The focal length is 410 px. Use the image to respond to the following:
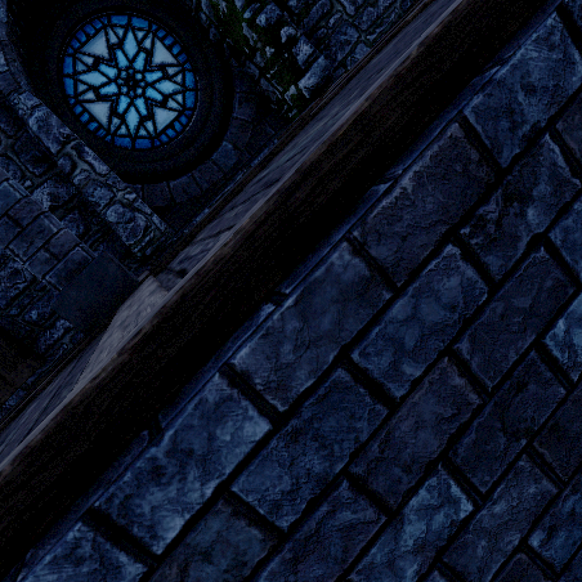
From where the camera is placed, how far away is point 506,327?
1.04 m

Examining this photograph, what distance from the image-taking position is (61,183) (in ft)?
17.1

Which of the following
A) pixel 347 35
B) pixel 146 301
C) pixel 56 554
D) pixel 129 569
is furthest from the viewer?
pixel 347 35

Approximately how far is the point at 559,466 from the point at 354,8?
281 inches

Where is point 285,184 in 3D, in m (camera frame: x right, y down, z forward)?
(-0.02, -0.23, 0.92)

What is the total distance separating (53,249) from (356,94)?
7.39 feet

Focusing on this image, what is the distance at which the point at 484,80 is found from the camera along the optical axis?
1.00m

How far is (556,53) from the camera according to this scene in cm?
104

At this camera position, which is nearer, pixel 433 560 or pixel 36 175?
pixel 433 560

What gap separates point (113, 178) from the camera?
206 inches

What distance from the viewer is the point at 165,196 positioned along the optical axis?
6.49 m

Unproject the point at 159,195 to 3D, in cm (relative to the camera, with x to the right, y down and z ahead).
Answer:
(-211, -151, 645)

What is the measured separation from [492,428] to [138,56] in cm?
739

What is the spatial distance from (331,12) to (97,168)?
13.7ft

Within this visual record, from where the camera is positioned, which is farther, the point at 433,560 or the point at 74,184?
the point at 74,184

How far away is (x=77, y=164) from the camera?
199 inches

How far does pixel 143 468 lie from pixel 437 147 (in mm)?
908

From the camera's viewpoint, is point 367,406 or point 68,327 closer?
point 367,406

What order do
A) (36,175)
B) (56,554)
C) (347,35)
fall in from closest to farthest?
1. (56,554)
2. (36,175)
3. (347,35)

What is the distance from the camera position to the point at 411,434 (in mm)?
969

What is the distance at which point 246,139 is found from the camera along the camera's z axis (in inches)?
271

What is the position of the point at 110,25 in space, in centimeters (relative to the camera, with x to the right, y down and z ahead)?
(-282, -409, 633)

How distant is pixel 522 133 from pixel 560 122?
12cm
